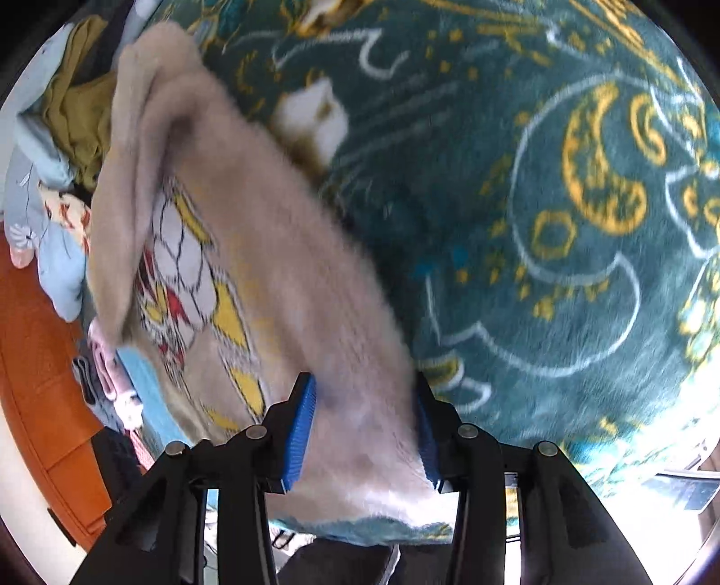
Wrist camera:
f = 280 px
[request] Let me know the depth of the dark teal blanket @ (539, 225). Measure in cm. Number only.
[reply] 7.8
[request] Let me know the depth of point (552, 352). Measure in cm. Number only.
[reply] 8.8
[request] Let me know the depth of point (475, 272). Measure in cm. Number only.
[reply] 9.4
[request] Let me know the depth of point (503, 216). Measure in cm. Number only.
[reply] 8.3
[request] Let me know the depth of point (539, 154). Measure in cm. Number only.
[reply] 7.0
